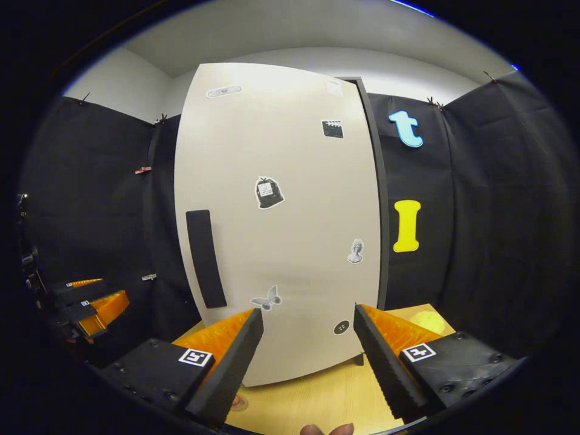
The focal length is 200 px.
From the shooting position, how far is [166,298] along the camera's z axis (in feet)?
2.52

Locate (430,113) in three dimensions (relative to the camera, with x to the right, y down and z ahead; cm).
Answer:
(88.1, -77.0, 82.6)

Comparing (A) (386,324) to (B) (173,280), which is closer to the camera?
(A) (386,324)

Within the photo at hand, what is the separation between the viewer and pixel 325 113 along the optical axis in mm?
314

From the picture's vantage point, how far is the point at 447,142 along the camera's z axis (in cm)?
81.8

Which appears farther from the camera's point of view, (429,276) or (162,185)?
(429,276)

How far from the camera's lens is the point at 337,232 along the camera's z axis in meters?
0.33

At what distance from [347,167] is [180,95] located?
1302 mm

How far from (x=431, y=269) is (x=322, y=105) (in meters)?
1.18

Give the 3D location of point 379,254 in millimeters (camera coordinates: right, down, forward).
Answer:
(192, 91, 380)

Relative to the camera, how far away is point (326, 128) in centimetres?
31.5

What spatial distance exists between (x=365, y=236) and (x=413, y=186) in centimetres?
79.0

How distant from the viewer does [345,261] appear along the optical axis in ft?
1.11

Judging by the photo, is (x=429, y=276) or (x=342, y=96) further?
(x=429, y=276)

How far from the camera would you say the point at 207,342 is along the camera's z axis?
0.271ft

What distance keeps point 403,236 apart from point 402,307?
554 mm

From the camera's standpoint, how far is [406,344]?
0.07 metres
